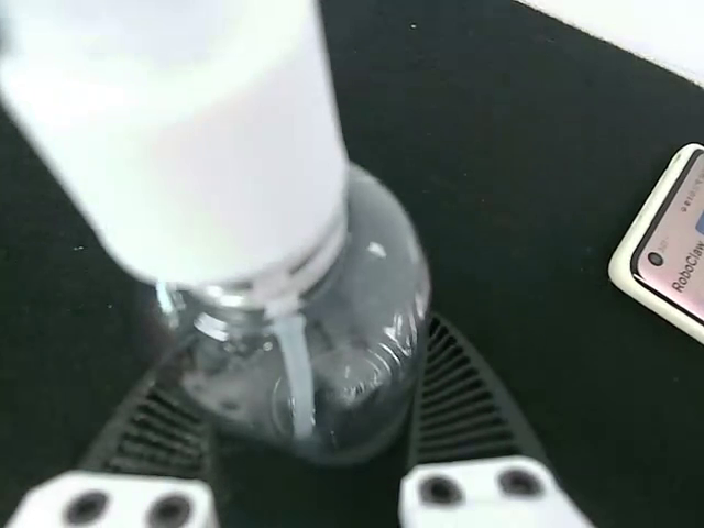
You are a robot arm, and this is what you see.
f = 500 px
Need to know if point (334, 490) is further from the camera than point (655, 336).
no
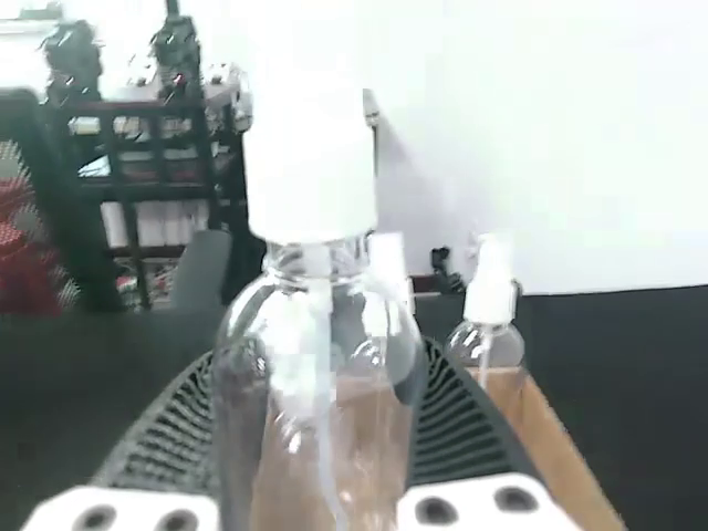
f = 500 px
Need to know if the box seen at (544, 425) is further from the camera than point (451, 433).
yes
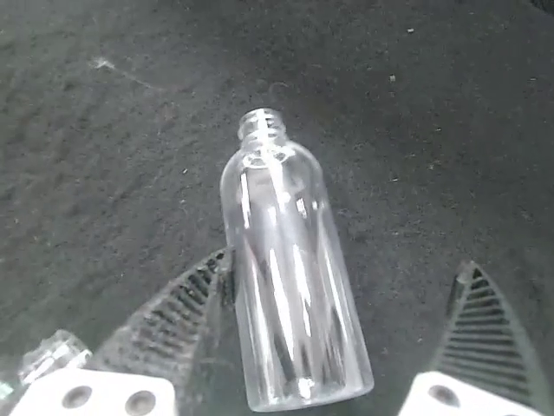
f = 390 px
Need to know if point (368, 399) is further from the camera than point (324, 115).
no
